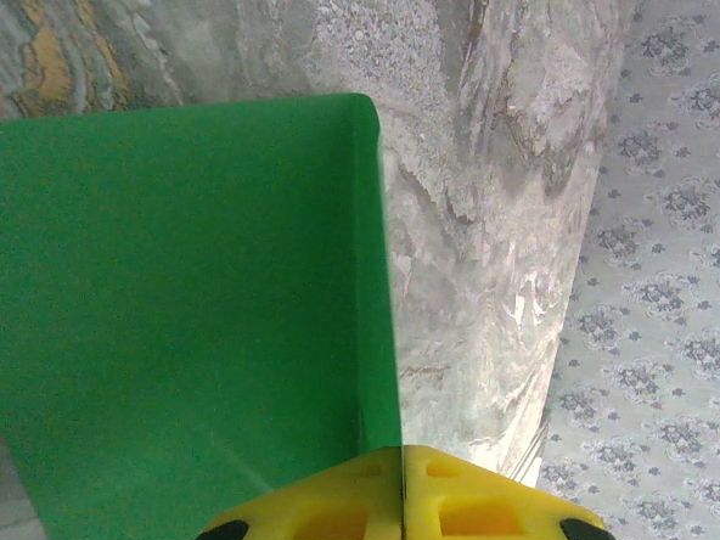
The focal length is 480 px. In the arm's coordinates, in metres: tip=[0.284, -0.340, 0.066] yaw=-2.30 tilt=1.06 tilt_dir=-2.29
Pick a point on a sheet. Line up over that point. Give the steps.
Sheet: at (183, 304)
Where the gripper would land: (236, 401)
Error right in the image ≈ -0.008 m
Error up in the image ≈ 0.028 m
Image right, in the arm's axes = (cos(yaw), sin(yaw)) = (cos(-2.30), sin(-2.30)) = (-0.666, -0.746)
Image up, in the arm's axes = (-sin(yaw), cos(yaw)) = (0.746, -0.666)
Move = error right * image right + error up * image up = -0.008 * (-0.666, -0.746) + 0.028 * (0.746, -0.666) = (0.026, -0.013) m
Target = tip + move = (0.284, -0.340) + (0.026, -0.013) = (0.310, -0.353) m
Length of the move = sqrt(0.026^2 + (-0.013)^2) = 0.029 m
Lined up before the move (within 0.02 m)? 0.029 >= 0.02, so no
